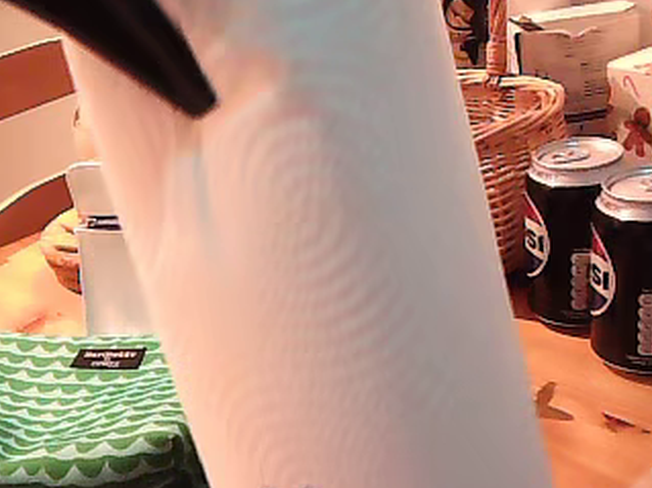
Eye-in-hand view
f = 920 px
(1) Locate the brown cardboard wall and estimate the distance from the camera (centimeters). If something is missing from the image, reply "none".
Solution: none
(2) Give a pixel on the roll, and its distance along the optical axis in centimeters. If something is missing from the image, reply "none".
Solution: (340, 282), 22cm
